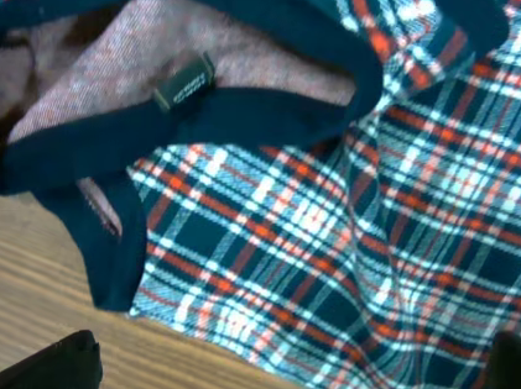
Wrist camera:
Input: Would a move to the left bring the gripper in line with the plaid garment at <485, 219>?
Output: nope
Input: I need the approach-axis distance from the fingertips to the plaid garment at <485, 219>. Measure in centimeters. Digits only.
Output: 12.4
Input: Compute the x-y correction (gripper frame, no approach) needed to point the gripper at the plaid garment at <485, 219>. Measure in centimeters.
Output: right 10.4, then down 2.9
